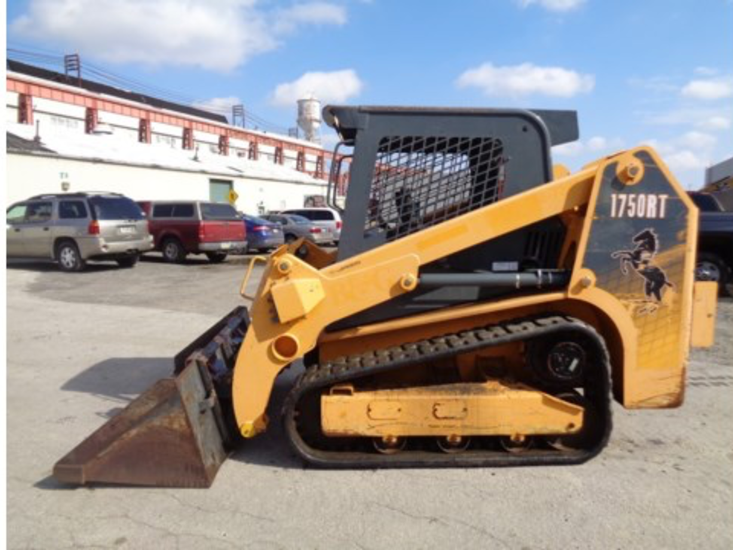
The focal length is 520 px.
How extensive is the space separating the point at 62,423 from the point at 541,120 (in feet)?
14.0

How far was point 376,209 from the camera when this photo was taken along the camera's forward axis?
3.56 metres

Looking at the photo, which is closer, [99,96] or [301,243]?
[301,243]

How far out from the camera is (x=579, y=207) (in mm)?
3316

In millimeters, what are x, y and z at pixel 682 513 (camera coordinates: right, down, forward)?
(1752, 1318, 2872)

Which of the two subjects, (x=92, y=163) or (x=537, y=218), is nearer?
(x=537, y=218)

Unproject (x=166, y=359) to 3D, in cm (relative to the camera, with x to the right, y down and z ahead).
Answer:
(-222, 93, 584)

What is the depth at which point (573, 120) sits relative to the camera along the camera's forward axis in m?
3.50

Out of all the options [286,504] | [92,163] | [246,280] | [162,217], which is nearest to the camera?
[286,504]

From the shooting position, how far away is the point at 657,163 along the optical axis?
3.18 m

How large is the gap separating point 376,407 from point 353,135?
1.96 m

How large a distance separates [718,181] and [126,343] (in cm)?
1652

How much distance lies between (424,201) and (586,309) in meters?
1.28

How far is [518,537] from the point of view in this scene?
8.81 ft

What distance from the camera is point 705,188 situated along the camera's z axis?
14590mm

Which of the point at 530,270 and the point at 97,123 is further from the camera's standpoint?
the point at 97,123

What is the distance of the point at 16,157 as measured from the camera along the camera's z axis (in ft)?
59.3

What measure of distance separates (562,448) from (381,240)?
71.7 inches

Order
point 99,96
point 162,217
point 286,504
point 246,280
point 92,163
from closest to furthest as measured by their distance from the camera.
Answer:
point 286,504
point 246,280
point 162,217
point 92,163
point 99,96

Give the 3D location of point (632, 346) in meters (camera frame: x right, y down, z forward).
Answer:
(1.68, 0.45, 3.27)

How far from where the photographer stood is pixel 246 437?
11.2 feet

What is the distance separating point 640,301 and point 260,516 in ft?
8.54

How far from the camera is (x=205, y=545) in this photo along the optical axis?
2.67 metres
